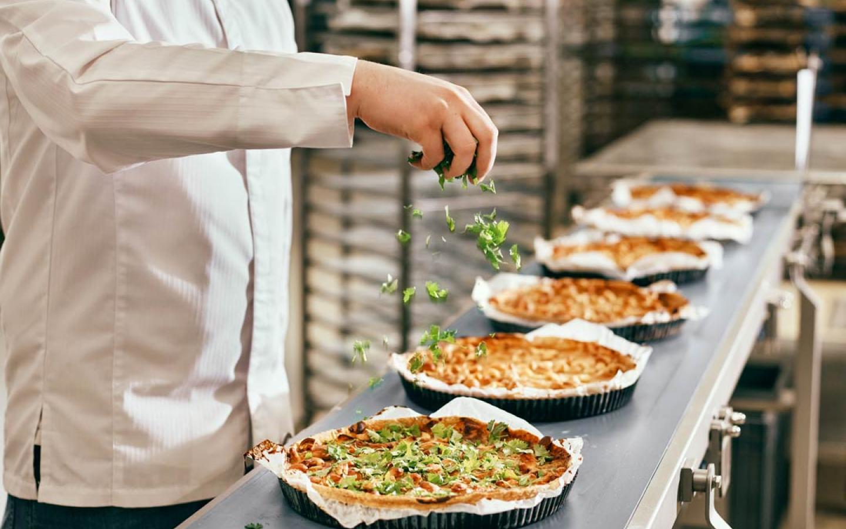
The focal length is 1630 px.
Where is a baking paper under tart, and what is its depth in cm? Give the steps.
Pixel: (538, 396)
Endpoints: (406, 391), (642, 371)
Apparent size = √((642 − 406)² + (391 − 371)²) = 237 px
Real size ≈ 25.7 cm
Distance from the camera = focal length × real size ÷ apparent size = 1630 × 25.7 ÷ 237 = 176.8 cm
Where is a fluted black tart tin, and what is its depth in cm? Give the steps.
Pixel: (531, 404)
Endpoints: (409, 397), (626, 404)
Apparent size = √((626 − 409)² + (404 − 397)²) = 217 px
Real size ≈ 23.4 cm
Distance from the camera = focal length × real size ÷ apparent size = 1630 × 23.4 ÷ 217 = 175.8 cm
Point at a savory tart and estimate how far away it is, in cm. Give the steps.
Pixel: (530, 371)
Endpoints: (401, 373), (645, 365)
Apparent size = √((645 − 401)² + (373 − 365)²) = 244 px
Real size ≈ 27.5 cm
Distance from the camera = focal length × real size ÷ apparent size = 1630 × 27.5 ÷ 244 = 183.7 cm
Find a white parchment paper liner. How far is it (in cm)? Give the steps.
Pixel: (391, 514)
Endpoints: (259, 463), (581, 448)
Apparent size = √((581 − 259)² + (463 − 448)²) = 322 px
Real size ≈ 29.6 cm
Distance from the camera = focal length × real size ÷ apparent size = 1630 × 29.6 ÷ 322 = 149.8 cm
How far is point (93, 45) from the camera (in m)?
1.433
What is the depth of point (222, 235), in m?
1.719
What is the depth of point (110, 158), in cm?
145.6
